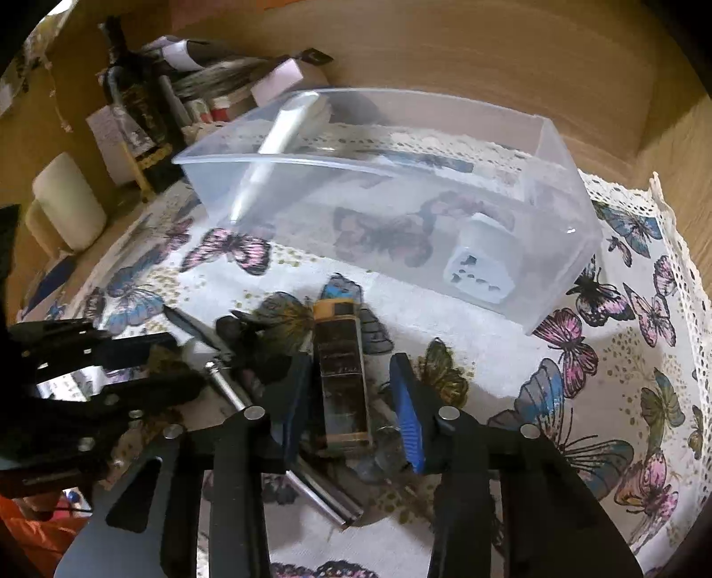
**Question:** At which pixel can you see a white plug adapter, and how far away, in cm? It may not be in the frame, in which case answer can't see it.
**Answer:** <482, 262>, 11.7 cm

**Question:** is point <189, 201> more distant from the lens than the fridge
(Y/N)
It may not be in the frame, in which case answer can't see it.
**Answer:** can't see it

